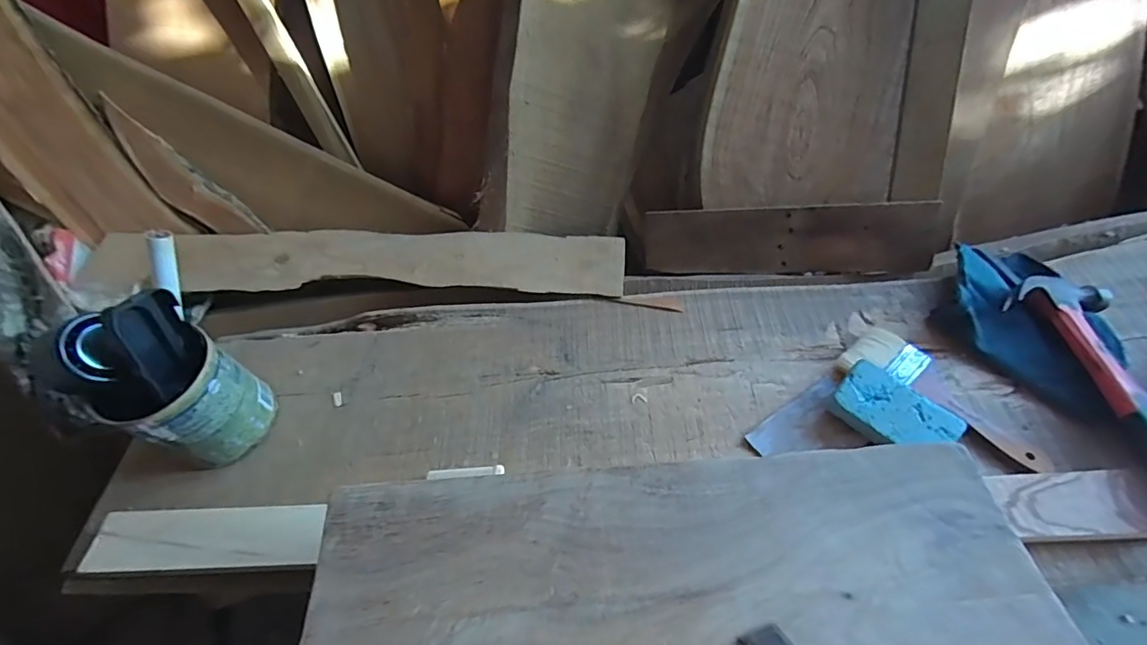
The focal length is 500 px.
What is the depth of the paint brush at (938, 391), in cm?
48.8
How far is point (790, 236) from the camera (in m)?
0.628
